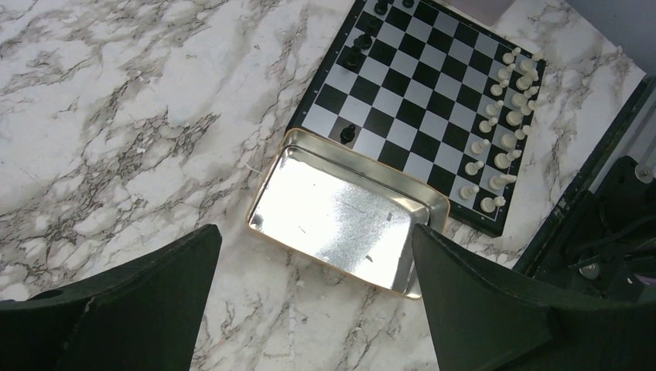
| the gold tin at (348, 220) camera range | 38 centimetres. |
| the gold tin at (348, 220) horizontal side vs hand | Right. |
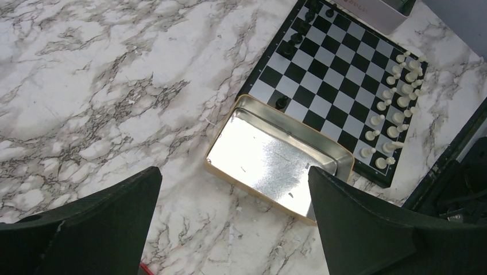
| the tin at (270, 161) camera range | 38 centimetres. |
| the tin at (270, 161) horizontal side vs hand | Right. |
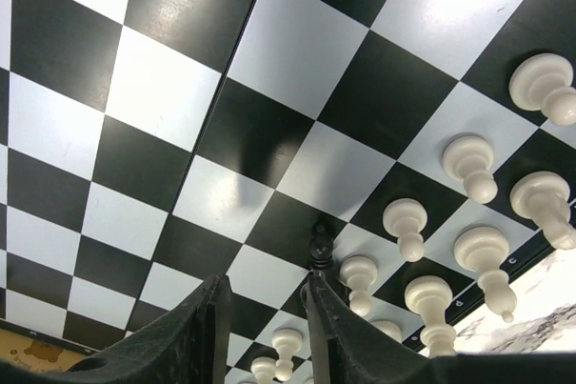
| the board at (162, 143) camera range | 15 centimetres. |
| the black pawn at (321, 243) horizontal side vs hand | Right. |
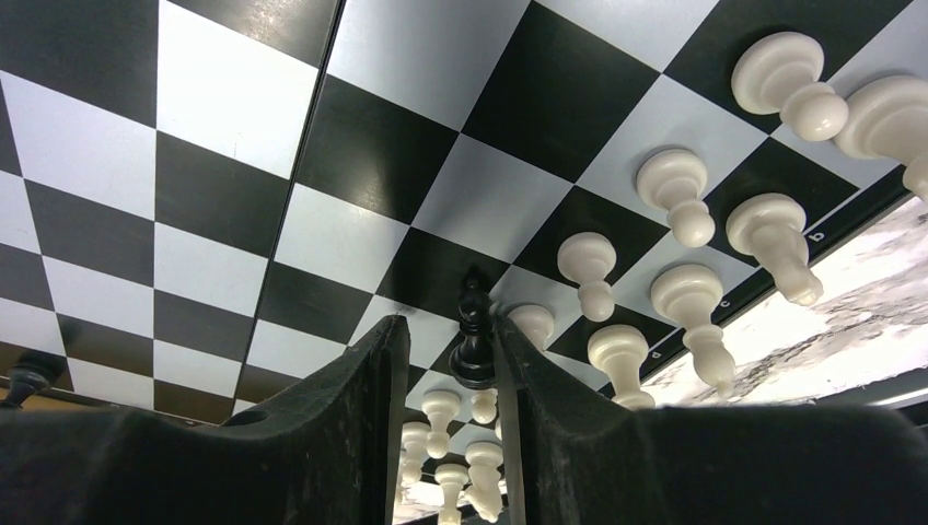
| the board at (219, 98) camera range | 11 centimetres. |
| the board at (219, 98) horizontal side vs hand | Left. |
